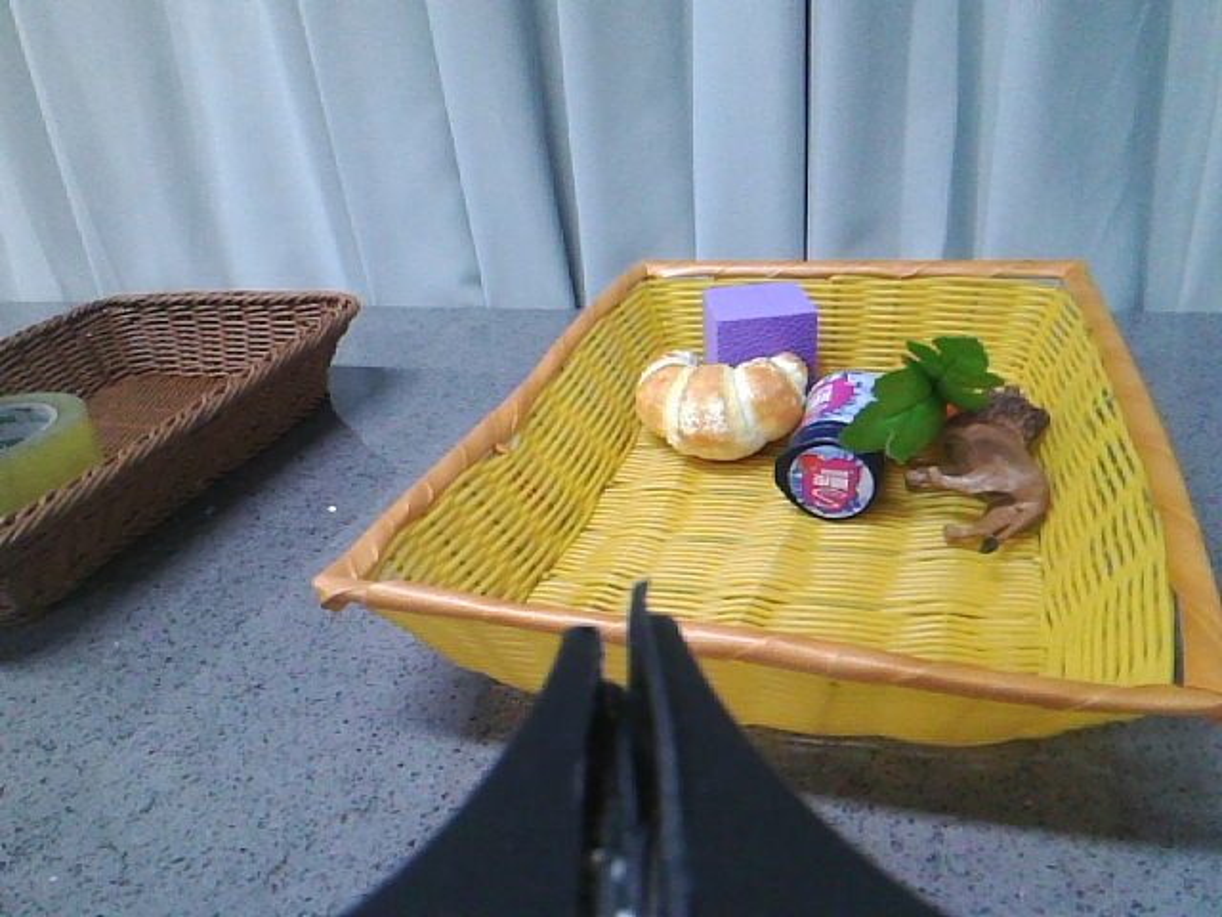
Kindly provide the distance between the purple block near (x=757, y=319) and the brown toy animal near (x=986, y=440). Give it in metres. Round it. Somewhere around 0.14 m.
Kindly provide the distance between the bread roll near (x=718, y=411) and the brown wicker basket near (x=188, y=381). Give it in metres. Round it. Somewhere around 0.43 m.
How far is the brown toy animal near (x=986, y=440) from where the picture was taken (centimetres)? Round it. That's 45 cm.
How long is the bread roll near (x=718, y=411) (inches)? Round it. 4 in.
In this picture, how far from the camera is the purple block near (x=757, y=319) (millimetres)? 532 mm or so.
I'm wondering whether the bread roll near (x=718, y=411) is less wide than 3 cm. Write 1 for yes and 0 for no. 0
